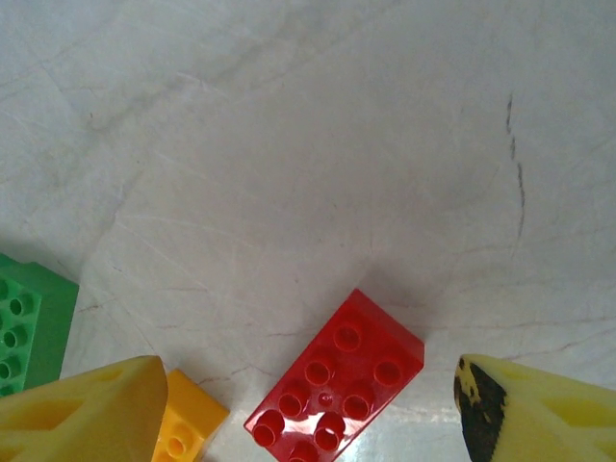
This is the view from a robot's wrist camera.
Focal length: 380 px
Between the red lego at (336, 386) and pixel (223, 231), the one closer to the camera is the red lego at (336, 386).
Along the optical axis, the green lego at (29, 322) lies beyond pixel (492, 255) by 41 mm.
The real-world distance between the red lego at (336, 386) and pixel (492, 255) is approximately 67 mm.
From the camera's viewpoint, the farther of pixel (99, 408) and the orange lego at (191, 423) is the orange lego at (191, 423).
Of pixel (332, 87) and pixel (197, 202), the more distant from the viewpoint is pixel (197, 202).
